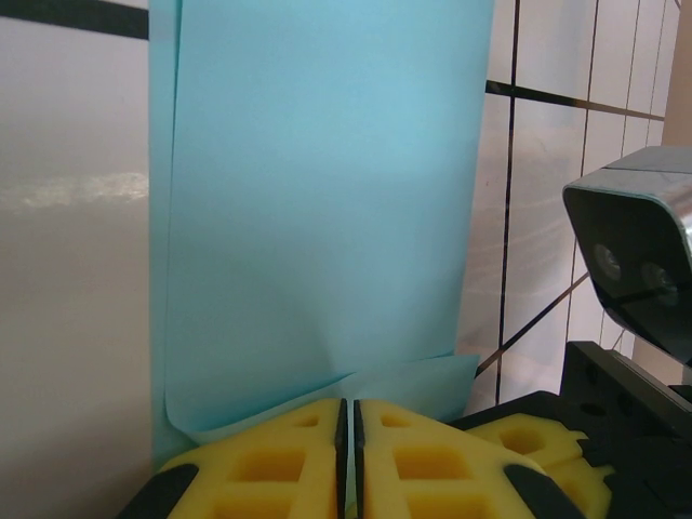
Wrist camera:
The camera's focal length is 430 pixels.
Looking through the camera, pixel <450, 172> is about 12.5 centimetres away.
Looking through the camera, pixel <535, 176> is about 17.8 centimetres away.
Looking through the camera, pixel <567, 241> is about 22.6 centimetres away.
Looking through the camera, pixel <235, 320> is about 7.6 centimetres away.
Looking through the camera, pixel <177, 276> is about 6.7 centimetres away.
